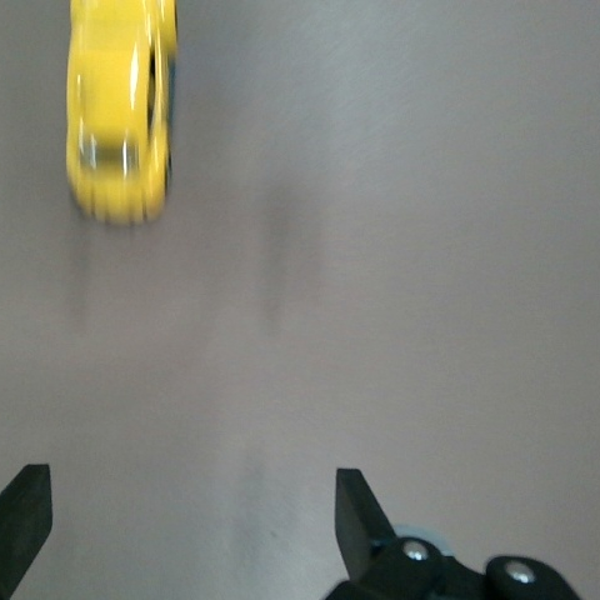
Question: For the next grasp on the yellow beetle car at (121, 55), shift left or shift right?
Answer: I'd say left.

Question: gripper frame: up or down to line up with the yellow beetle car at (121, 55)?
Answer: Go up.

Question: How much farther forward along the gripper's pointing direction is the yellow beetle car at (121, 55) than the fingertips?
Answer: 0.029 m more.

